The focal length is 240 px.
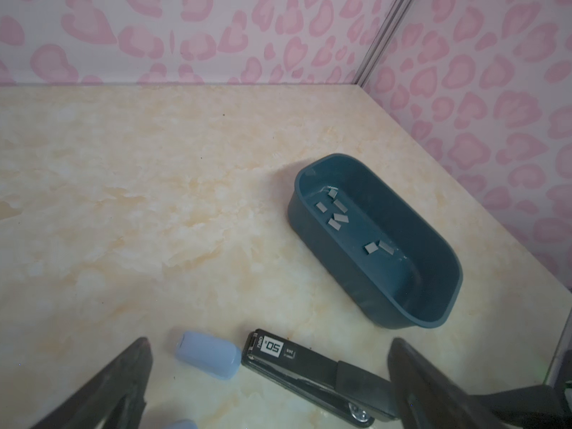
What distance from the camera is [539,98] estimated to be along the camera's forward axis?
1.823ft

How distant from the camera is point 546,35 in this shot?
52.7cm

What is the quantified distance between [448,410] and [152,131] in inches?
17.34

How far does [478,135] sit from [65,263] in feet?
2.808

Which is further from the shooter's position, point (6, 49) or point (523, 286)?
point (523, 286)

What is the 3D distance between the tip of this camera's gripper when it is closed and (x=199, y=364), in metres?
0.154

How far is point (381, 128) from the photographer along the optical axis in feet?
2.206

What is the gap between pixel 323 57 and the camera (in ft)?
2.214

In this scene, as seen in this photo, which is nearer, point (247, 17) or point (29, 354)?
point (29, 354)

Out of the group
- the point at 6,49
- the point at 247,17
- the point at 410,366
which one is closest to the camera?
the point at 410,366

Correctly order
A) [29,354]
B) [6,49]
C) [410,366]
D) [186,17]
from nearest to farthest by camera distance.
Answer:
[410,366]
[29,354]
[6,49]
[186,17]

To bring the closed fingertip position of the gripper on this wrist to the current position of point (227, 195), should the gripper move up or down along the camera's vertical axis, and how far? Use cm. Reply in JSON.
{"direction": "up", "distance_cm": 7.7}

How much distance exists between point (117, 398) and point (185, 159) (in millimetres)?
345

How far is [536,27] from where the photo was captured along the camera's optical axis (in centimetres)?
53.4

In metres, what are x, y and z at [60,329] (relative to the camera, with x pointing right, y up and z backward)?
(-0.207, -0.099, -0.204)

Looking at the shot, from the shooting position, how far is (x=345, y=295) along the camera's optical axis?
33.8 cm

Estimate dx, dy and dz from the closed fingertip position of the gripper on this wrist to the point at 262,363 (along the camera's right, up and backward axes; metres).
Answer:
(-0.015, -0.085, -0.140)

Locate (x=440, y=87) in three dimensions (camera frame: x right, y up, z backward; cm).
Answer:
(41.0, 31.9, -67.8)

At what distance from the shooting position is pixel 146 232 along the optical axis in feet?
0.924

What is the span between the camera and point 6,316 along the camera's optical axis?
195mm

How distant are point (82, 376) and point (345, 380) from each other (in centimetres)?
23.3

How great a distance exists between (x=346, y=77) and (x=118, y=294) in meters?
0.828

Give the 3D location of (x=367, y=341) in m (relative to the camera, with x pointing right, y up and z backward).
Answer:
(0.101, -0.150, -0.313)

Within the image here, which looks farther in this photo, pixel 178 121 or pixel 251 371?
pixel 178 121

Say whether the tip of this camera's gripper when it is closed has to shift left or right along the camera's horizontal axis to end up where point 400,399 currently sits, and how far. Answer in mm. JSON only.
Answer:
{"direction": "right", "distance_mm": 49}

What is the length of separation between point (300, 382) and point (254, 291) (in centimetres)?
10.1

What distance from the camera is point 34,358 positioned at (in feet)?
0.618
